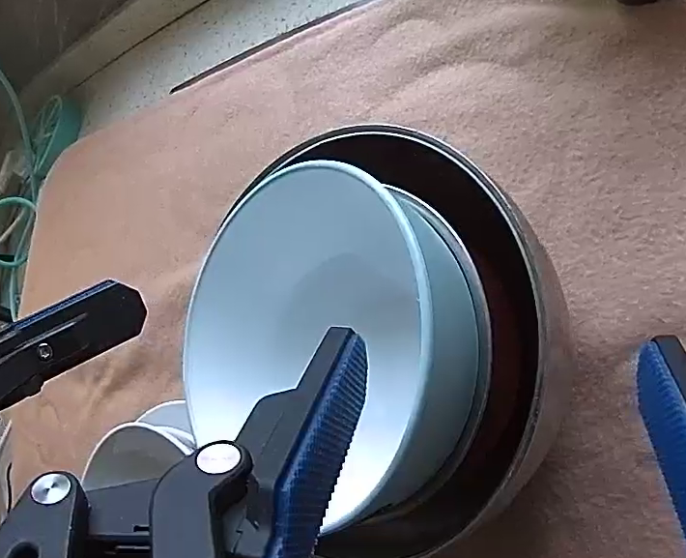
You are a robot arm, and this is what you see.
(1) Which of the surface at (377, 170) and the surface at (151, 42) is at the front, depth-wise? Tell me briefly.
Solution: the surface at (377, 170)
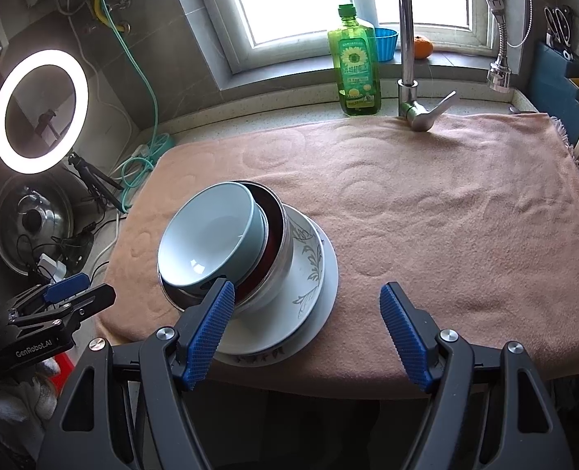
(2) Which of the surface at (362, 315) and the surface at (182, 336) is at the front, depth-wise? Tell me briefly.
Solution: the surface at (182, 336)
